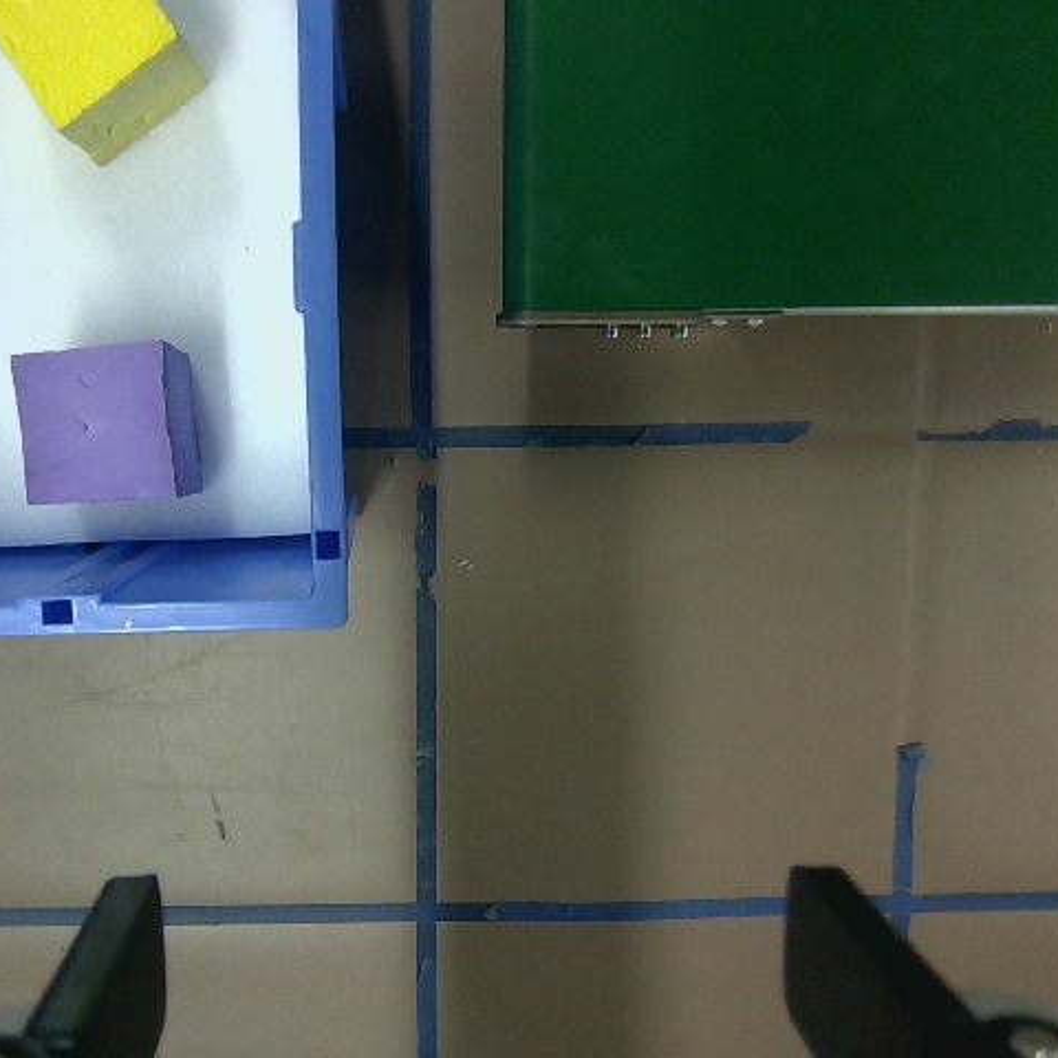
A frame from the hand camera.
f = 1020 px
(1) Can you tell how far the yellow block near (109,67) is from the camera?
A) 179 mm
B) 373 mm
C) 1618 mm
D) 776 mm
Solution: B)
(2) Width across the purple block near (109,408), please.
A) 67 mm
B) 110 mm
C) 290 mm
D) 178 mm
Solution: A)
